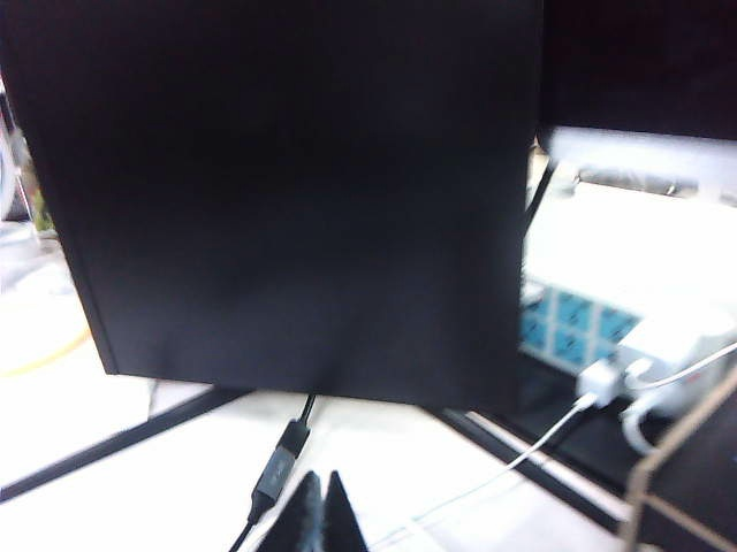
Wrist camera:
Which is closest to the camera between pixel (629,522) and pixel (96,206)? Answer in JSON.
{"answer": "pixel (629,522)"}
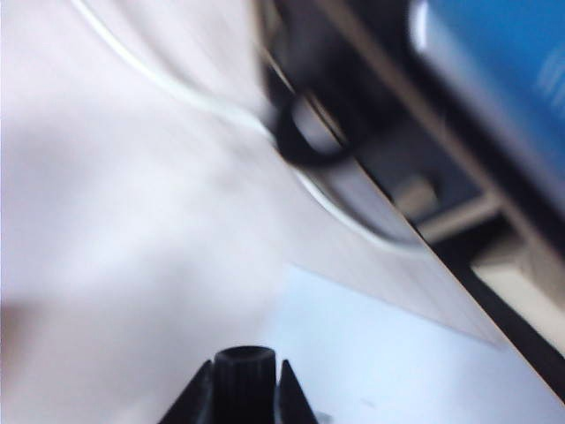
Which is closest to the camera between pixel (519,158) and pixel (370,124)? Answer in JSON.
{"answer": "pixel (519,158)"}
